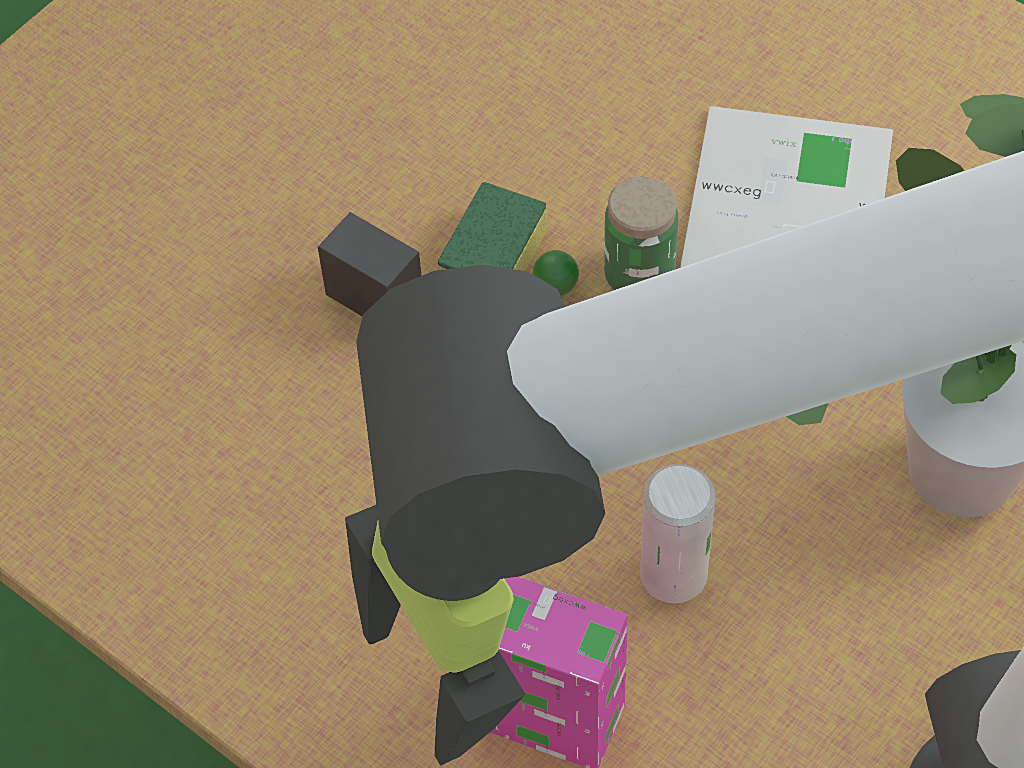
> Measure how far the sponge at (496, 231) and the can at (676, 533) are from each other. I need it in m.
They're about 0.37 m apart.
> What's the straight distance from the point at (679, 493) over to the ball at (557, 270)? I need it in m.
Around 0.30 m, point to point.
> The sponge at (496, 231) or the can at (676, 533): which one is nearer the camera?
I'd say the can.
